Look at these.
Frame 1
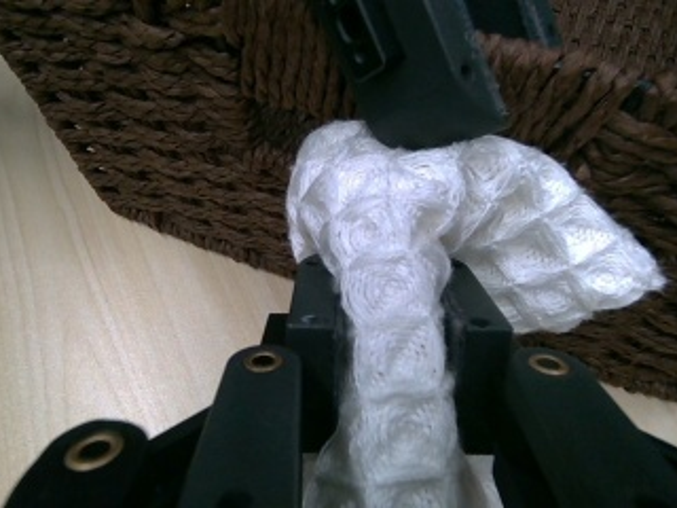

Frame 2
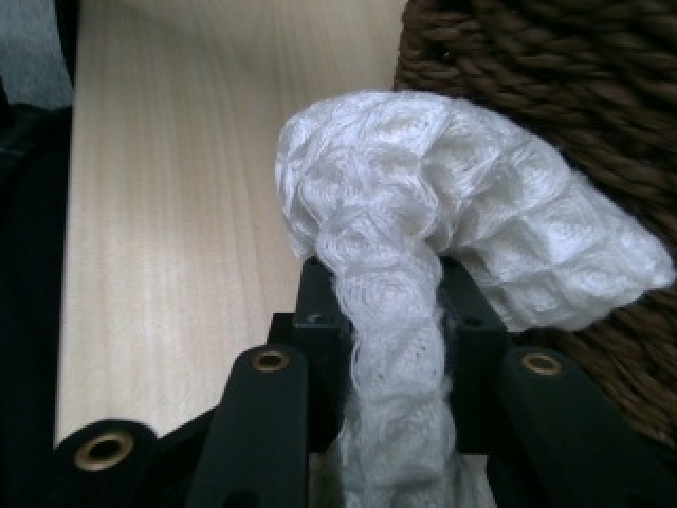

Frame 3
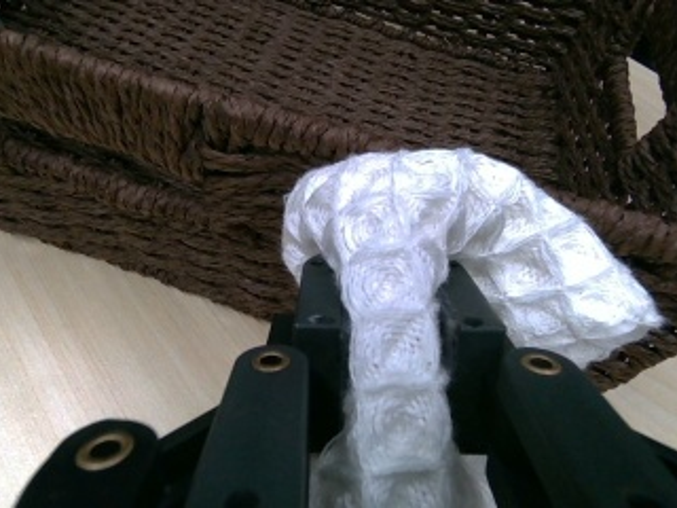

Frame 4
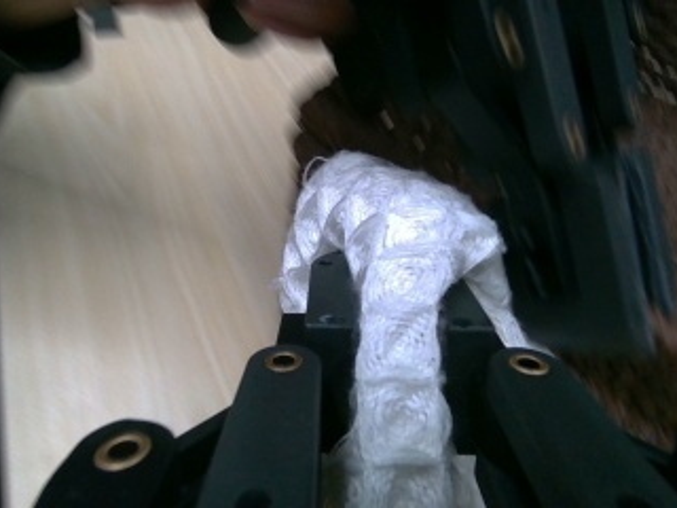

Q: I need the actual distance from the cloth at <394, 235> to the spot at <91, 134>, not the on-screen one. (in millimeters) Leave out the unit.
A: 270
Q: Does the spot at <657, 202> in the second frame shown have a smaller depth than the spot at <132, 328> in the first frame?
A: yes
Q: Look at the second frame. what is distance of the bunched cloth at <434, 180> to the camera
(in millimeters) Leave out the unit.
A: 83
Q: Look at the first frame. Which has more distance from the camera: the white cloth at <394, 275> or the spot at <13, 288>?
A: spot at <13, 288>
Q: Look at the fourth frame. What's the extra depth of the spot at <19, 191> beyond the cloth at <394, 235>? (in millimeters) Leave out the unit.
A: 165
